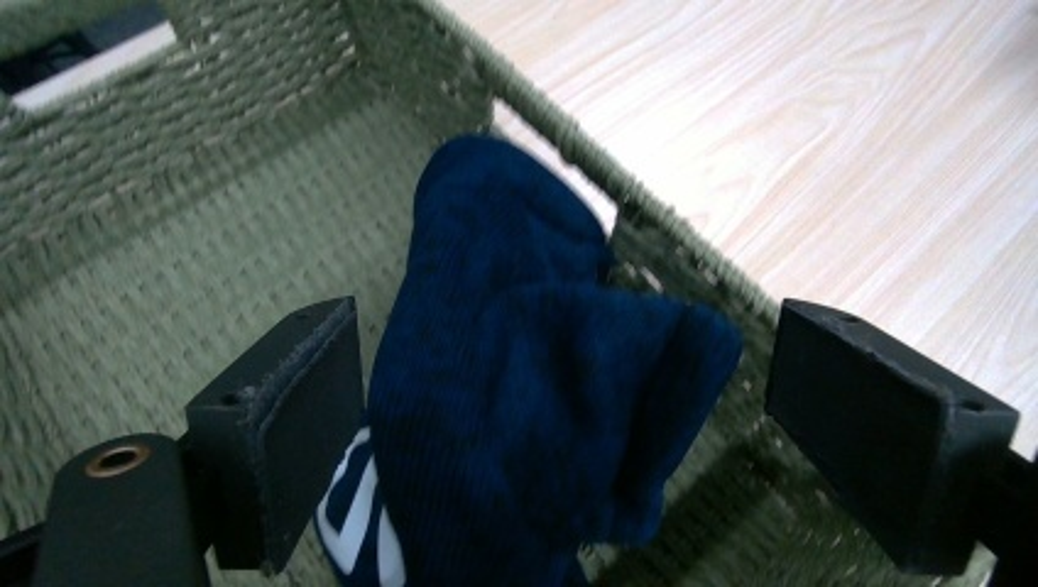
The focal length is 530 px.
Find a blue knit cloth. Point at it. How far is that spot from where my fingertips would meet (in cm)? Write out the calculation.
Where the fingertips would meet: pixel (564, 329), depth: about 11.4 cm
Blue knit cloth: pixel (549, 377), depth: about 14.0 cm
Forward = object depth - fingertip depth = 14.0 - 11.4 = 2.6 cm
Right of the fingertips: about -0.2 cm
Down from the fingertips: about 1.5 cm
Distance = sqrt(forward^2 + right^2 + down^2) = sqrt(2.6^2 + (-0.2)^2 + 1.5^2) = 3.0 cm
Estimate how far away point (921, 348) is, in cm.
29.0
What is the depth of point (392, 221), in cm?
31.2
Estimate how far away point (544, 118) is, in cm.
20.5
